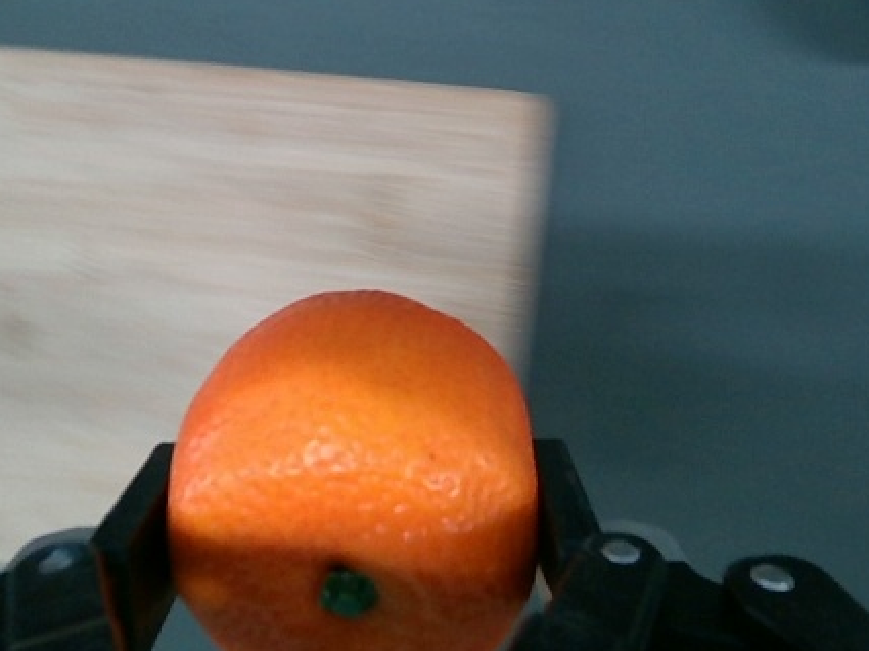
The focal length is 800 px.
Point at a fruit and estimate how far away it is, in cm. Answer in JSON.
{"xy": [350, 516], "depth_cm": 11.8}
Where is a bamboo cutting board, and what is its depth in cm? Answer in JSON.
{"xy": [13, 246], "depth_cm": 32.6}
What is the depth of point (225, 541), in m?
0.12
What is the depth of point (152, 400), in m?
0.34
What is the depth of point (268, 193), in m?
0.32
